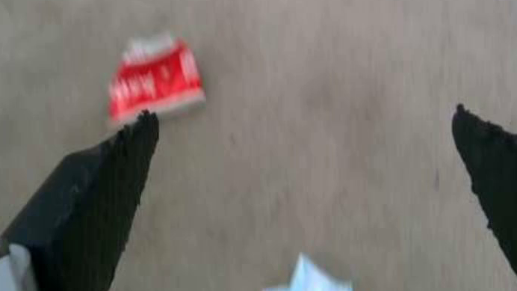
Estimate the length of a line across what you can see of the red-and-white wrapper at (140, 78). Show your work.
Real span ≈ 14.9 cm
Opposite edges: (109, 87), (196, 63)
Span in the image = √((196 − 109)² + (87 − 63)²) = 90 px
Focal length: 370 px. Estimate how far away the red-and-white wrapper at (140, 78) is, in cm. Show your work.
Depth = focal length × real span ÷ span in the image = 370 × 14.9 ÷ 90 = 61.3 cm
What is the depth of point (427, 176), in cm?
52.9
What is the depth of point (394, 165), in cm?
54.2
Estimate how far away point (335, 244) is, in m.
0.492
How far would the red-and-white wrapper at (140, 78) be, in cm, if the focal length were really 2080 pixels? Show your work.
Depth = focal length × real span ÷ span in the image = 2080 × 14.9 ÷ 90 = 344.4 cm
